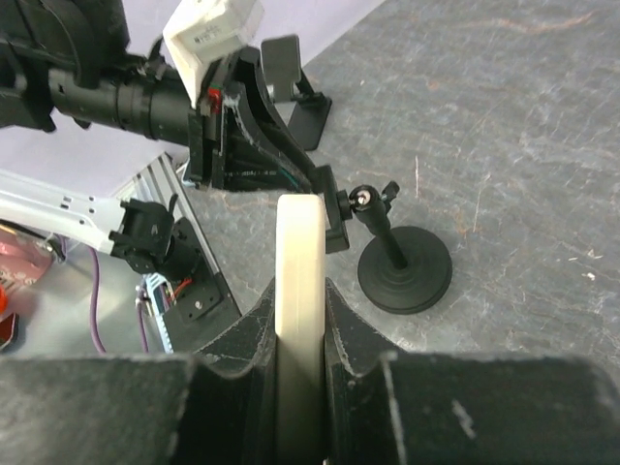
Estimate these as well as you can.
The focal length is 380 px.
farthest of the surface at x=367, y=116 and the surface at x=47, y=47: The surface at x=367, y=116.
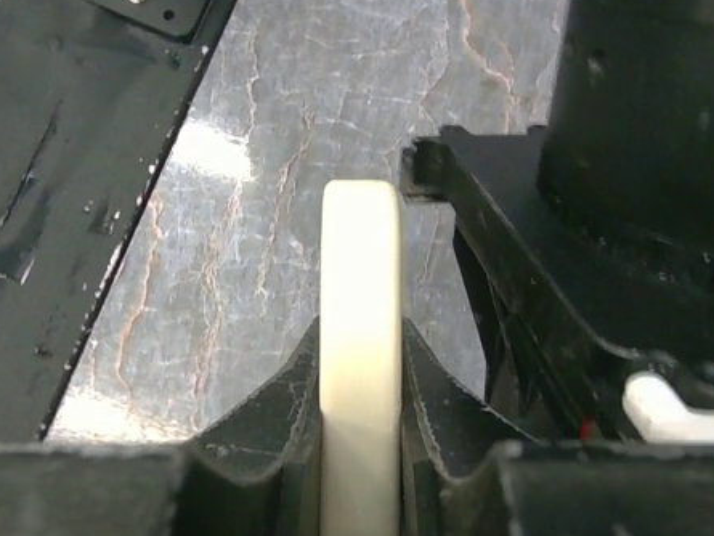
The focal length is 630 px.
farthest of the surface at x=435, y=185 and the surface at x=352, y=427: The surface at x=435, y=185.
